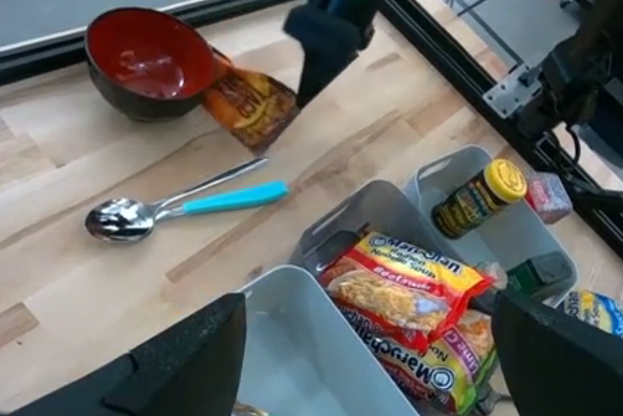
If one person said the yellow-lidded jar located at (495, 188) is left of the ramen packet located at (247, 99) and another said the ramen packet located at (247, 99) is left of the yellow-lidded jar located at (495, 188), which claim would be right, the first claim or the second claim? Answer: the second claim
Which way, right or left in the image, would the ramen packet located at (247, 99) be shoved if the yellow-lidded jar located at (495, 188) were pushed straight into it? Answer: left
